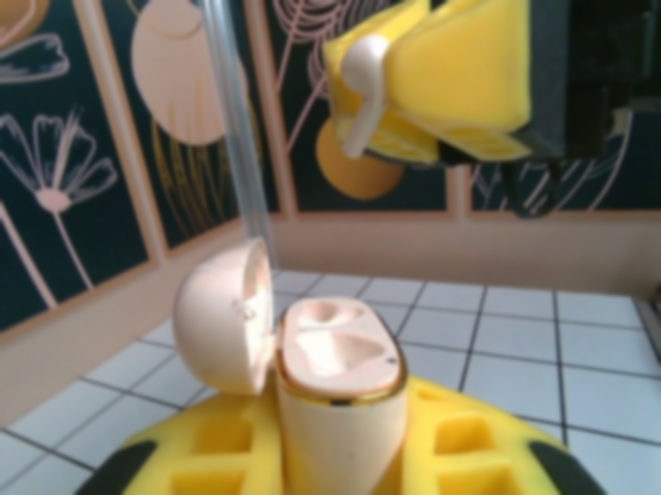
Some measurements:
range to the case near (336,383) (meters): 0.061
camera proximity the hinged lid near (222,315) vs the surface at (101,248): hinged lid near (222,315)
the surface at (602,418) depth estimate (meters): 0.391
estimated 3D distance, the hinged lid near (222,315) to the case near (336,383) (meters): 0.021
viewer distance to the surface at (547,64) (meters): 0.110
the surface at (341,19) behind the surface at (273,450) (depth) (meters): 0.630
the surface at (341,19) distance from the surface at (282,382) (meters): 0.752
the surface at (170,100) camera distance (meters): 0.703
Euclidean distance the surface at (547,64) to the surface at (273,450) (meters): 0.116
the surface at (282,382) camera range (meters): 0.064
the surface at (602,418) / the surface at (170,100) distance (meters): 0.752
